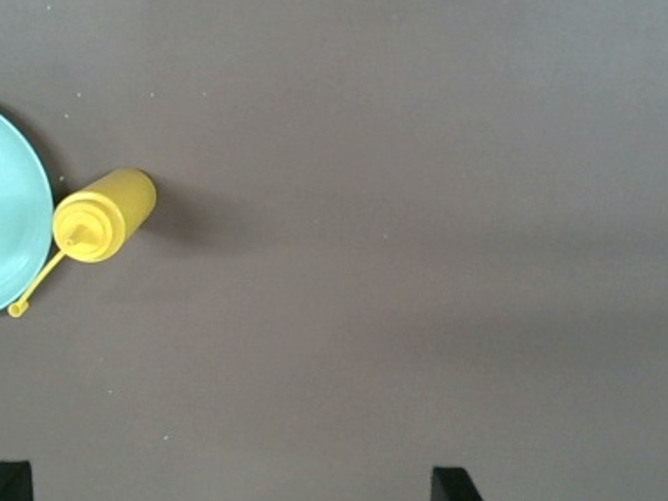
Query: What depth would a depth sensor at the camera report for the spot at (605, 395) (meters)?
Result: 0.645 metres
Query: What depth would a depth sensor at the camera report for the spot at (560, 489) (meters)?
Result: 0.667 metres
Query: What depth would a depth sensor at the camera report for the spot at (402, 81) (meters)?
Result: 0.560 metres
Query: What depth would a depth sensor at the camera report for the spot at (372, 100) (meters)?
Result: 0.562 metres
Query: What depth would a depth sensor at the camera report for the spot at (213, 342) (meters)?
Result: 0.605 metres
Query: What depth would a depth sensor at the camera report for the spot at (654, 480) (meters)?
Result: 0.672 metres
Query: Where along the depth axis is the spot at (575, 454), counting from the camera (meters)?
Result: 0.659 metres
